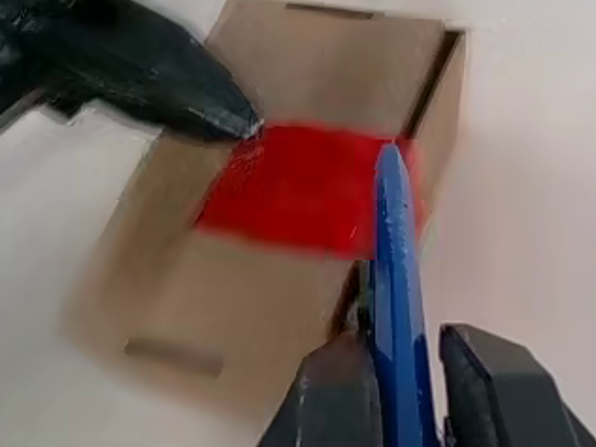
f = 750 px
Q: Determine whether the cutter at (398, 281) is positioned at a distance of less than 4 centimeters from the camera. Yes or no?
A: No
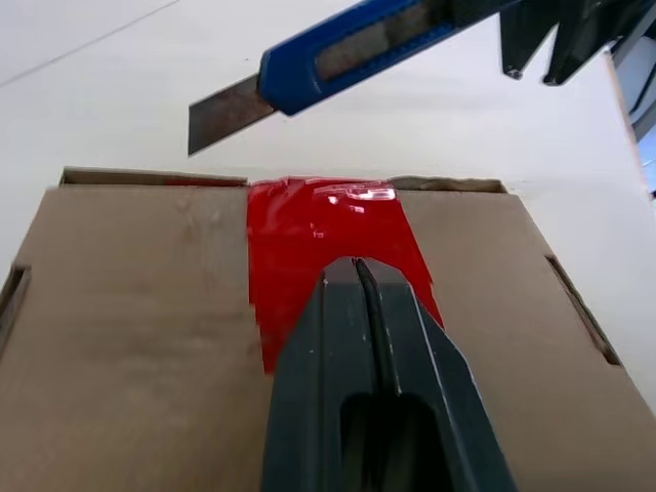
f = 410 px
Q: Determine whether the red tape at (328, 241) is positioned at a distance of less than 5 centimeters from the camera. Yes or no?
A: No
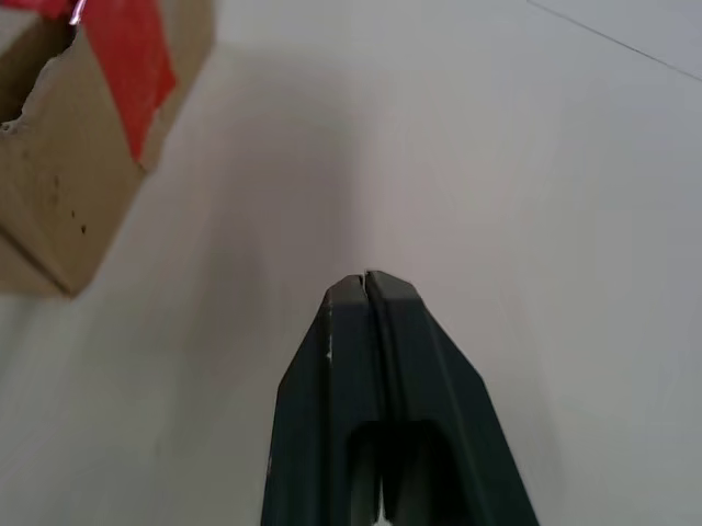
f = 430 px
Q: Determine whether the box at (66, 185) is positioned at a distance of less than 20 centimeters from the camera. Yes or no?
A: Yes
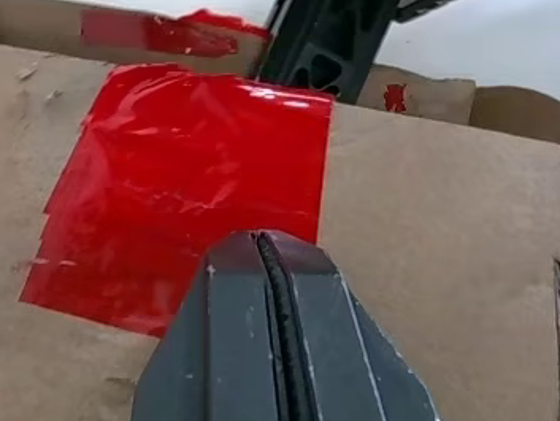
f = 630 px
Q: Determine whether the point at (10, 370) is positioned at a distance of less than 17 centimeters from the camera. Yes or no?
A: Yes
